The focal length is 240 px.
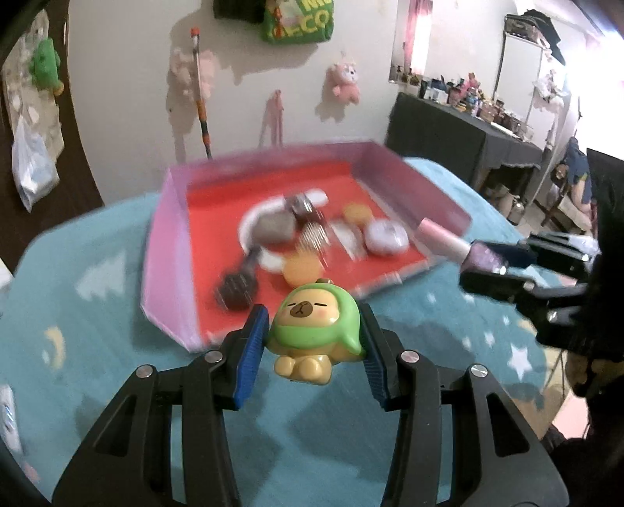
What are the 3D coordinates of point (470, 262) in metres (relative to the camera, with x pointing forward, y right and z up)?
(0.133, 0.105, -0.009)

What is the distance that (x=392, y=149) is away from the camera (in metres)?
1.419

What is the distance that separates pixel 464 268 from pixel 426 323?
96 mm

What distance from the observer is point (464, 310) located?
21.7cm

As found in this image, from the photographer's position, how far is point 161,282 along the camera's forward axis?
0.170m

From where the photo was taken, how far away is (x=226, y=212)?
0.305 m

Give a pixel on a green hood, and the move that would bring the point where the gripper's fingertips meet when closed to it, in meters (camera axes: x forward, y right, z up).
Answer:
(312, 330), offset (-0.040, 0.001, 0.003)

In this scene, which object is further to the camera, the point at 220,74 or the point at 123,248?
the point at 220,74

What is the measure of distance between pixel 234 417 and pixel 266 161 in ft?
0.998

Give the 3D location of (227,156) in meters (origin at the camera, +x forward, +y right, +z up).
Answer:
(0.290, -0.109, 0.122)

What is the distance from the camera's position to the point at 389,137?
4.640 feet

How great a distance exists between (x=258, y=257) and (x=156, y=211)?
0.116 metres

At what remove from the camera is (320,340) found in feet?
0.290

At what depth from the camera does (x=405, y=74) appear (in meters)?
1.118

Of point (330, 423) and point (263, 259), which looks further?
point (263, 259)

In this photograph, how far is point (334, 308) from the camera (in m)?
0.096

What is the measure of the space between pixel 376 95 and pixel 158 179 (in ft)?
4.367

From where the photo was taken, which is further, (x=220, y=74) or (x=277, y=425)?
(x=220, y=74)
